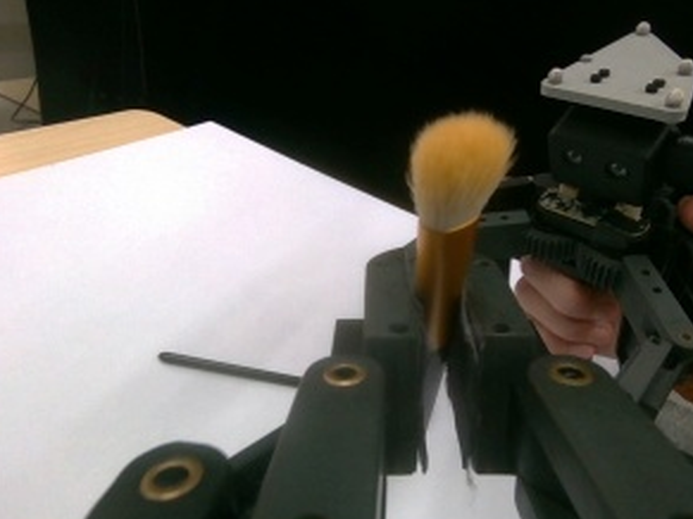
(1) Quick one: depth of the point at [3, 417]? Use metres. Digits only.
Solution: 0.254
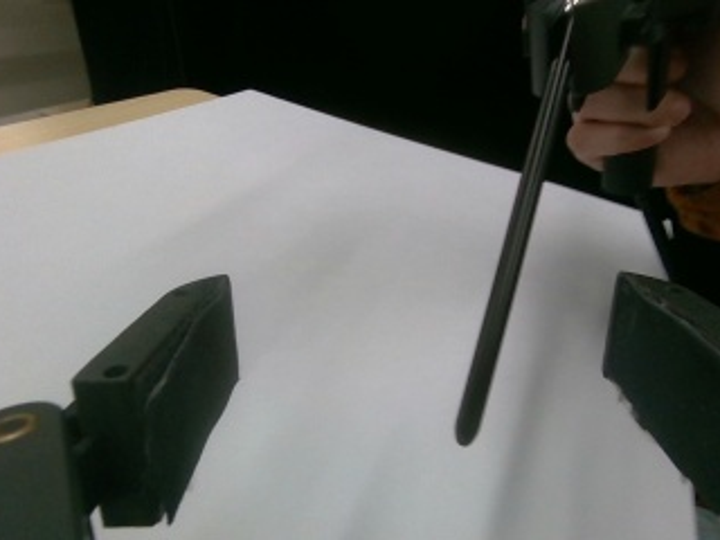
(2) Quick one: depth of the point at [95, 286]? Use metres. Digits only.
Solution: 0.272
